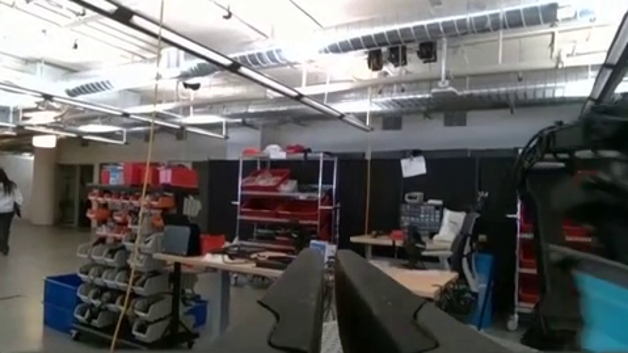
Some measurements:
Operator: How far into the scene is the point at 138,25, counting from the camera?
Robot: about 3056 mm
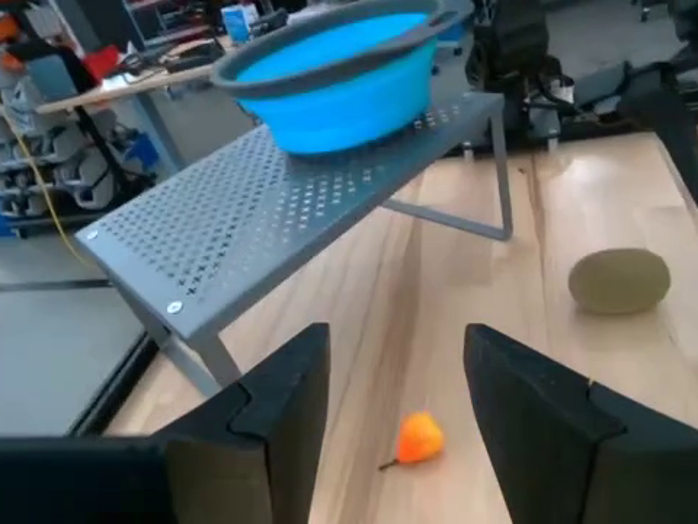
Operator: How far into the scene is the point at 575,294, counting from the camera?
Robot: about 379 mm
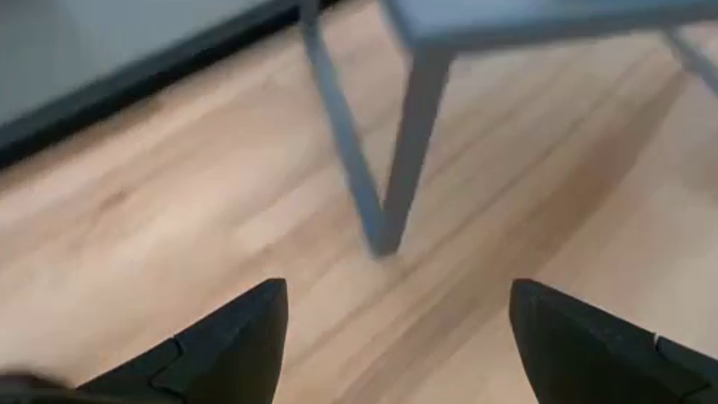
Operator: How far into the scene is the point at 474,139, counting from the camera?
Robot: about 335 mm
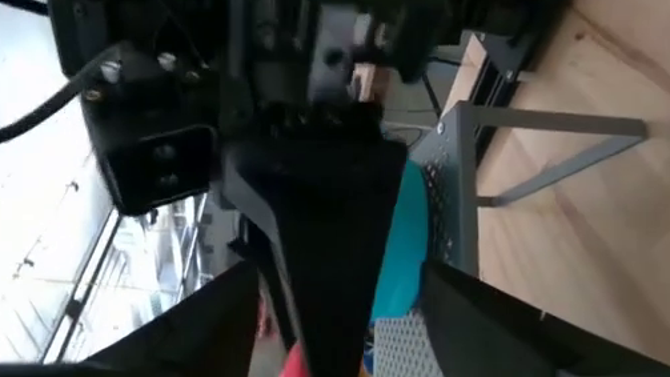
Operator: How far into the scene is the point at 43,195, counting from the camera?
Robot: about 3421 mm
